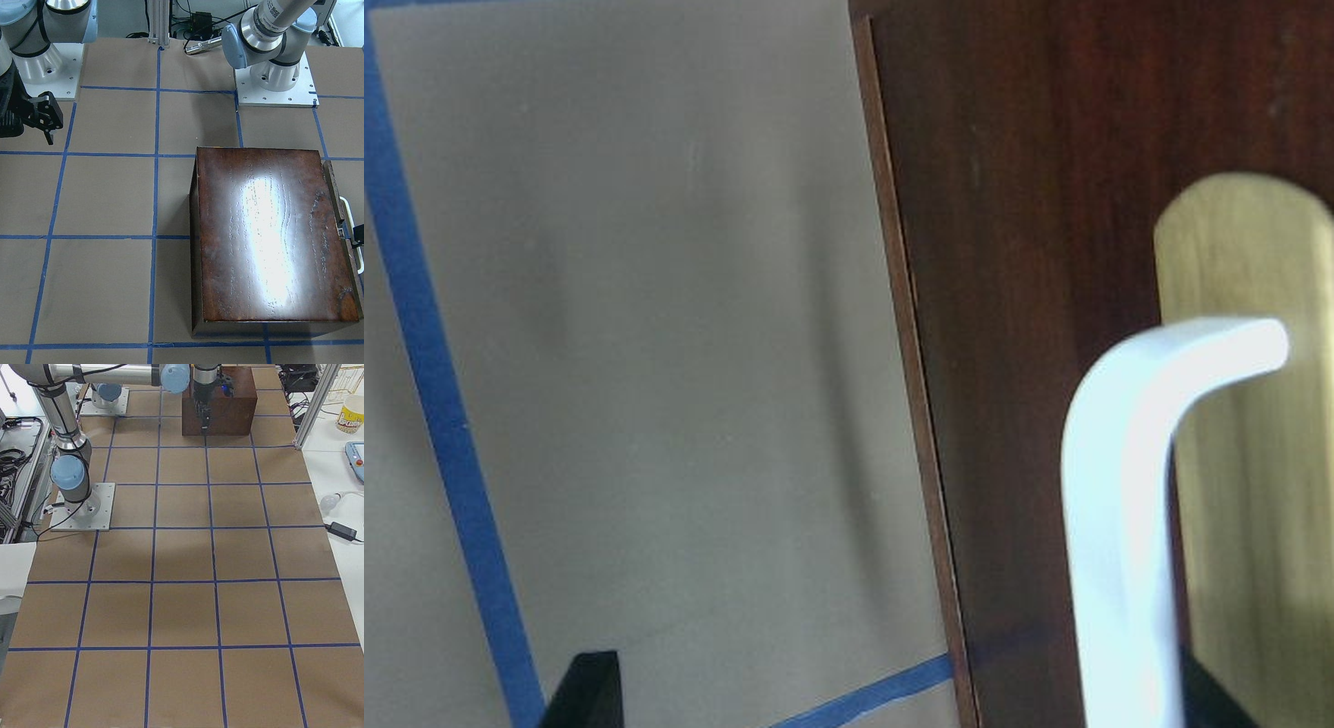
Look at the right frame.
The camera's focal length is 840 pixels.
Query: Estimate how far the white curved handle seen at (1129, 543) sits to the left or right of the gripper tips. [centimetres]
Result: Laterally, the white curved handle seen at (1129, 543) lies away from the gripper tips by 3.7 centimetres right.
